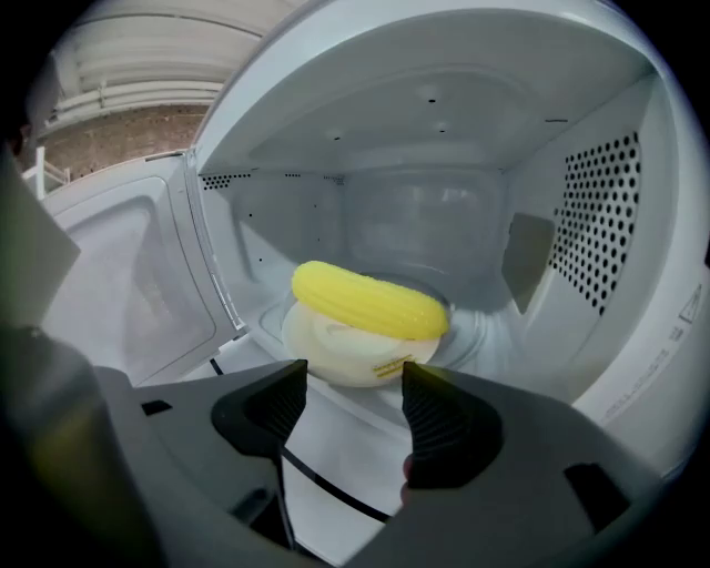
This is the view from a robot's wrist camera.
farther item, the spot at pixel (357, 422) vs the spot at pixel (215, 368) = The spot at pixel (215, 368)
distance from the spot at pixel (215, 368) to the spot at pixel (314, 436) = 6.4 inches
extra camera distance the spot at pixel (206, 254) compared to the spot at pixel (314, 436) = 1.2 inches
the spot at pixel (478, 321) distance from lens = 7.1 inches
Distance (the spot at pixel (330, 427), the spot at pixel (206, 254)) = 8.6 inches
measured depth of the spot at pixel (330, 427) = 5.0 inches
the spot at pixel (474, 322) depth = 7.2 inches
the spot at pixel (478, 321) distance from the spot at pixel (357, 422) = 7.2 inches
